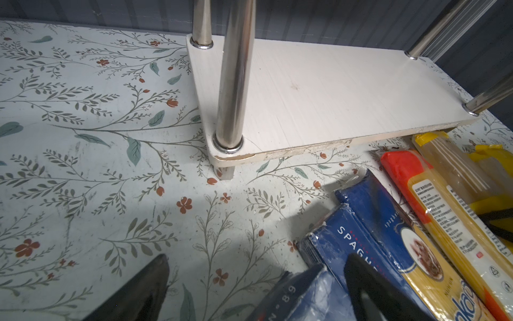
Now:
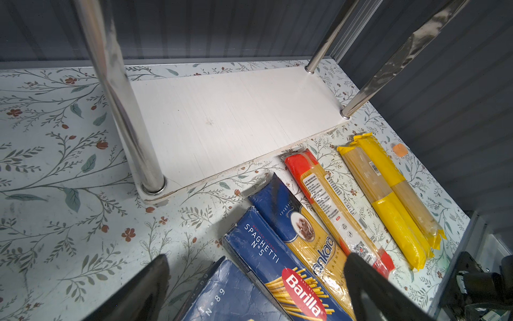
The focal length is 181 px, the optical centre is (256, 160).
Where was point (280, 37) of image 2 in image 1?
[367, 25]
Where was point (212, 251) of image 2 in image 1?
[283, 254]
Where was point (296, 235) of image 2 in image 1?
[413, 264]
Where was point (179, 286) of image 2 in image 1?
[238, 294]
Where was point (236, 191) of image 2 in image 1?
[316, 183]
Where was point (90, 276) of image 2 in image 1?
[134, 245]
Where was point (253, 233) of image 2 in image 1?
[352, 243]
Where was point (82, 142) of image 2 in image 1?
[154, 97]
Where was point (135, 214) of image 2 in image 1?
[195, 182]
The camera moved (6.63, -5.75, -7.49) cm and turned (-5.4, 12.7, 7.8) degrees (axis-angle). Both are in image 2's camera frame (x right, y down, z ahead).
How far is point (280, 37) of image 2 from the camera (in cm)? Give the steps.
Same point in image 1: (367, 25)
Lens distortion: small, but non-square pixels can throw off triangulation
Depth by eye: about 59.6 cm
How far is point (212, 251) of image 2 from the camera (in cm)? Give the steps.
Same point in image 1: (283, 254)
Lens distortion: small, but non-square pixels can throw off triangulation
Depth by eye: about 28.3 cm
